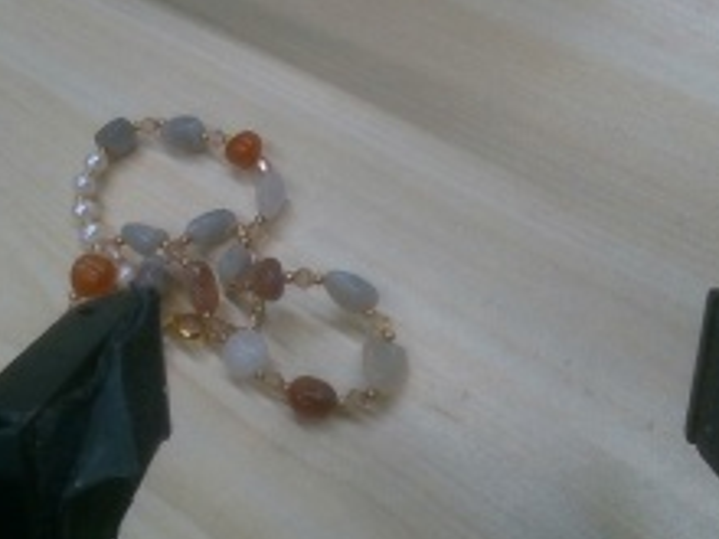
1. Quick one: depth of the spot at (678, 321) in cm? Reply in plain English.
Looks like 13.8 cm.
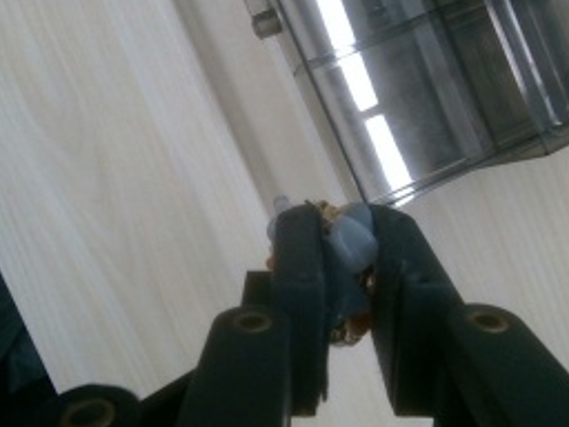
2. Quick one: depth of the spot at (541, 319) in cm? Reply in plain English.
Looks like 33.1 cm.
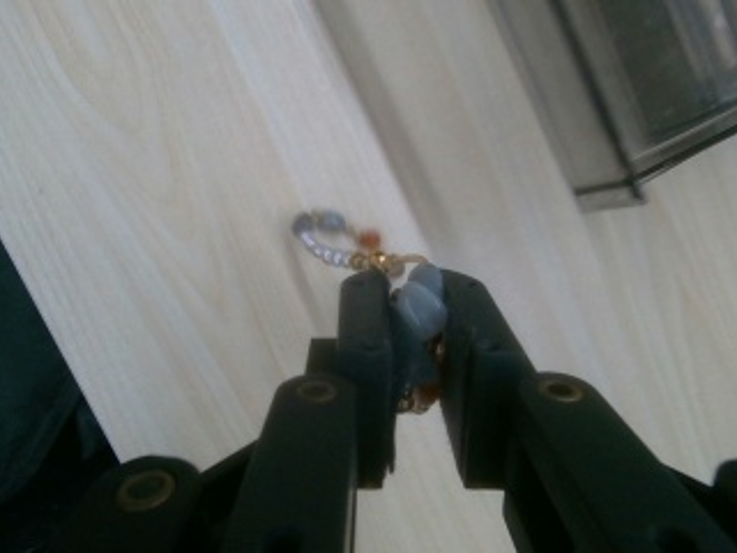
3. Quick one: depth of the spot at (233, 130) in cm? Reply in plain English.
Looks like 19.9 cm.
